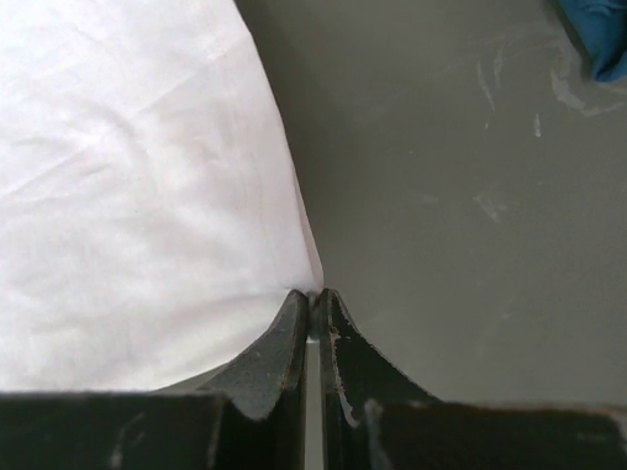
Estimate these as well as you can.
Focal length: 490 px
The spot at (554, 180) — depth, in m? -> 0.212
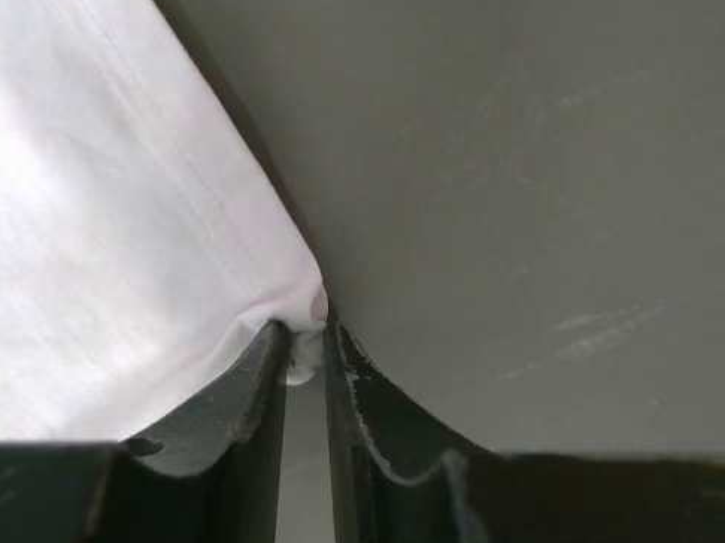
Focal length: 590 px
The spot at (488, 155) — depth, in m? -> 0.141
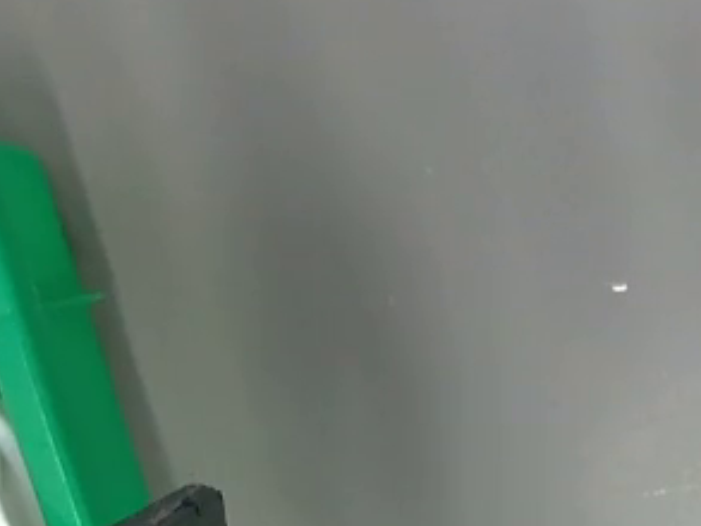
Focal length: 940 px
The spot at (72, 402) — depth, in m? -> 0.265
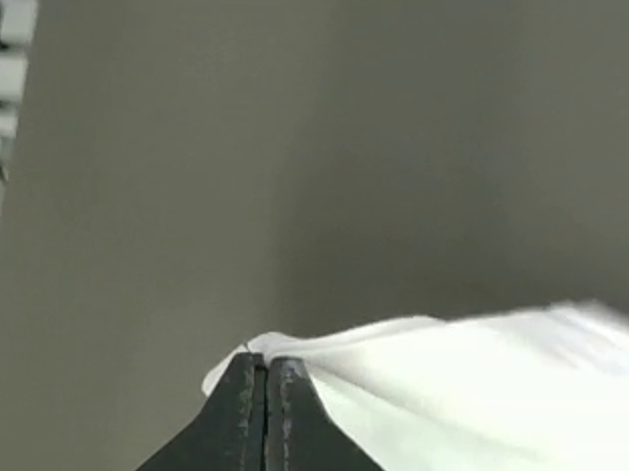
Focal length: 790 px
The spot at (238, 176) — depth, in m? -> 0.328
